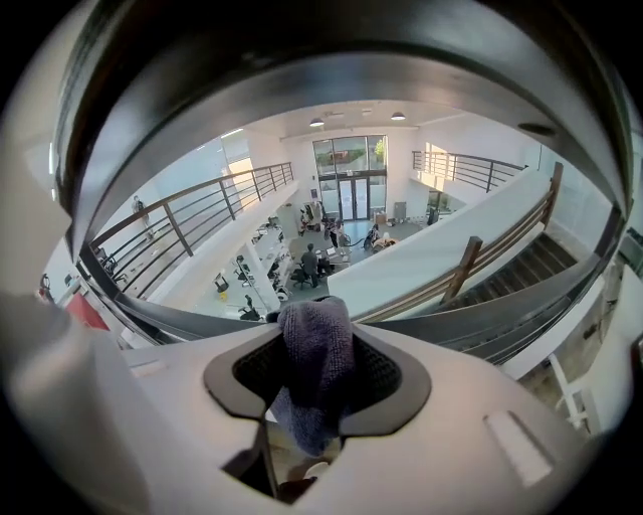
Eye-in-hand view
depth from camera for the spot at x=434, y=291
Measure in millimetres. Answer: About 2014 millimetres
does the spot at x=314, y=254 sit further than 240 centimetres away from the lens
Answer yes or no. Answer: Yes
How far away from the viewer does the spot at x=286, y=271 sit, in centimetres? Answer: About 527.3 centimetres
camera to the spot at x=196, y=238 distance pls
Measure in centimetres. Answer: About 191.0 centimetres
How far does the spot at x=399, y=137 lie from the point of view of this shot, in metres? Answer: About 5.364 metres
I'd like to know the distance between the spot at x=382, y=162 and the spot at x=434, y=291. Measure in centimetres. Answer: About 658.7 centimetres
